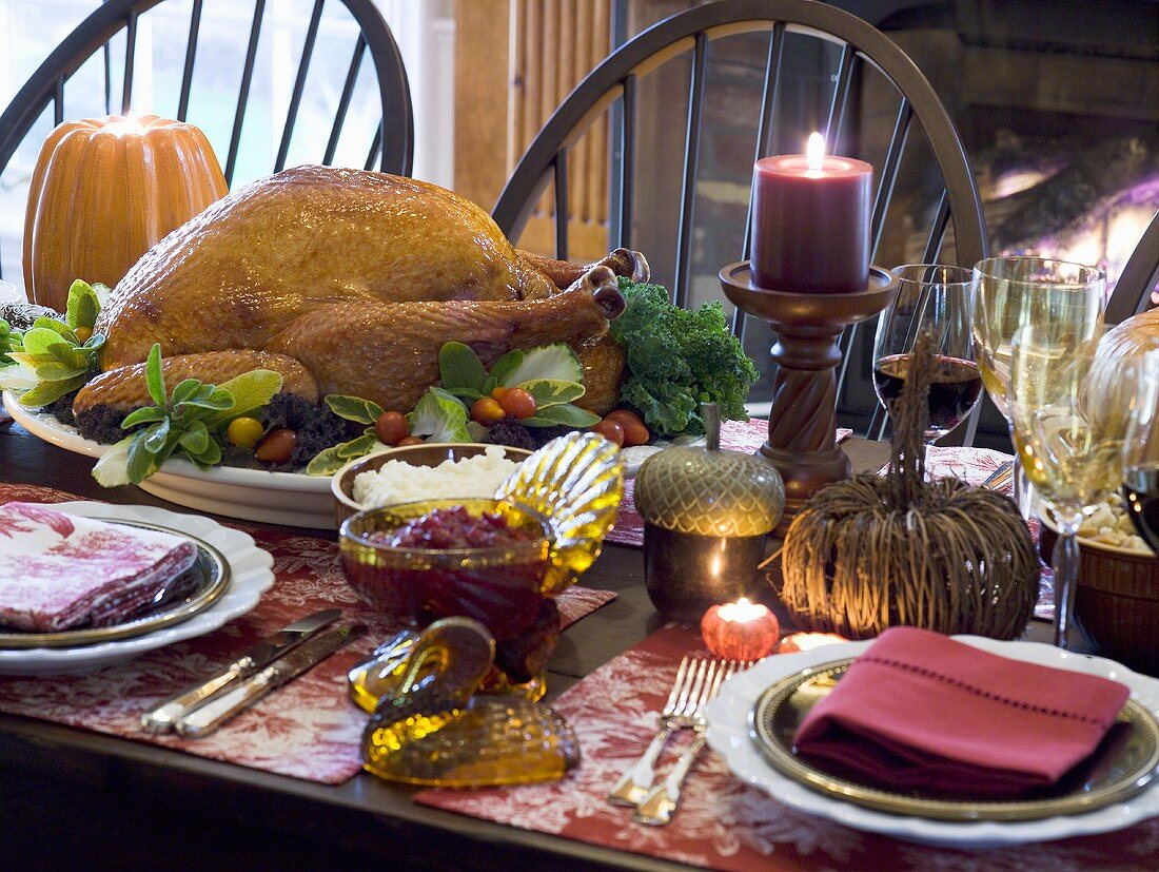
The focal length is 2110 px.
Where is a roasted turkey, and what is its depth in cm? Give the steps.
Pixel: (355, 287)
Opposite edges: (118, 287), (642, 277)
Size in pixels = √((642 - 118)² + (287 - 277)²) = 524 px
Real size ≈ 41.8 cm
Distance from the camera = focal length × real size / size in pixels = 2110 × 41.8 / 524 = 168.3 cm
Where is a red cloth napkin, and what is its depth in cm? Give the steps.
Pixel: (957, 718)
Opposite edges: (806, 718), (1114, 720)
Size in pixels = √((1114 - 806)² + (720 - 718)²) = 308 px
Real size ≈ 16.5 cm
Distance from the camera = focal length × real size / size in pixels = 2110 × 16.5 / 308 = 113.0 cm
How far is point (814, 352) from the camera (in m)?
1.426
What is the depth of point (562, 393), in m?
1.624
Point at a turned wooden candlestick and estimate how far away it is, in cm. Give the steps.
Pixel: (806, 374)
Opposite edges: (783, 535), (808, 293)
Size in pixels = √((808 - 783)² + (535 - 293)²) = 243 px
Real size ≈ 16.4 cm
Distance from the camera = focal length × real size / size in pixels = 2110 × 16.4 / 243 = 142.4 cm
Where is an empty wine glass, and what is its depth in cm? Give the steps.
Pixel: (1068, 434)
Opposite edges: (1064, 324), (1064, 646)
Size in pixels = 646 - 324 = 322 px
Real size ≈ 18.8 cm
Distance from the camera = focal length × real size / size in pixels = 2110 × 18.8 / 322 = 123.2 cm
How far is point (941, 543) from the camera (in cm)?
126.8
